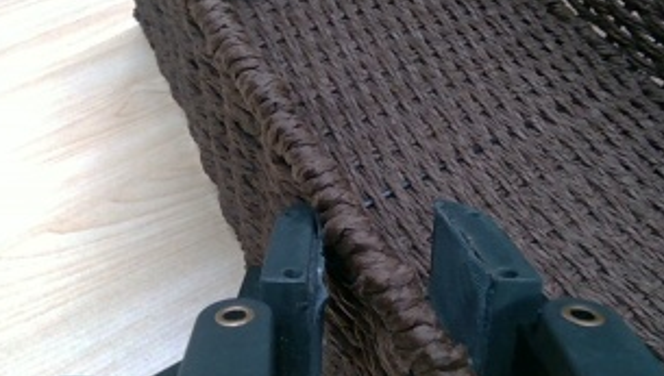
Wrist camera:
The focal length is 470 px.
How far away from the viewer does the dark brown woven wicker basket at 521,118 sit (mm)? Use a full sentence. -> Looking through the camera, the dark brown woven wicker basket at 521,118 is about 253 mm away.
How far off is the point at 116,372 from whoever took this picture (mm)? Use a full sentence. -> The camera sees the point at 116,372 at a depth of 179 mm.
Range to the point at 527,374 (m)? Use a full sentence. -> The estimated depth of the point at 527,374 from the camera is 0.073 m.
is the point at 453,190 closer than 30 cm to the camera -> Yes
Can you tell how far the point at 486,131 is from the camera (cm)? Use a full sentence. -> From where the picture was taken, the point at 486,131 is about 24.7 cm away.
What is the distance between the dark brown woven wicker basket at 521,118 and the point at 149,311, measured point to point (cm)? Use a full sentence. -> distance from the dark brown woven wicker basket at 521,118 to the point at 149,311 is roughly 20.7 cm
